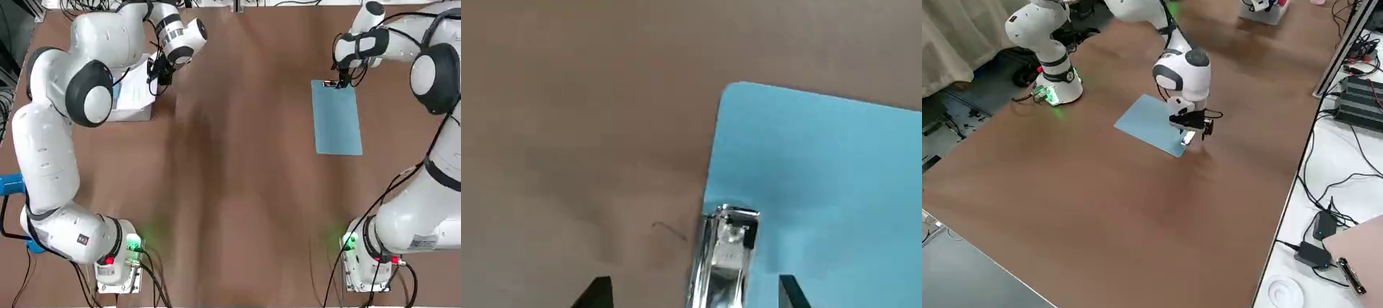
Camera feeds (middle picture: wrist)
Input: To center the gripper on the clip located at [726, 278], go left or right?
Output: right
